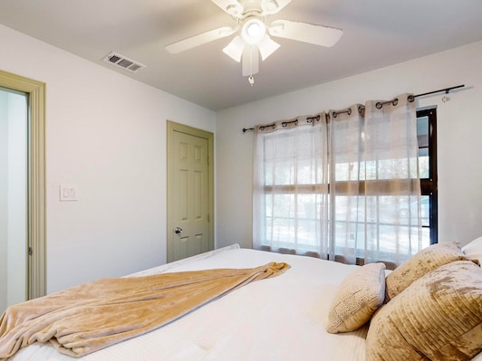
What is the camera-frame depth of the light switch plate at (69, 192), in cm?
200.2
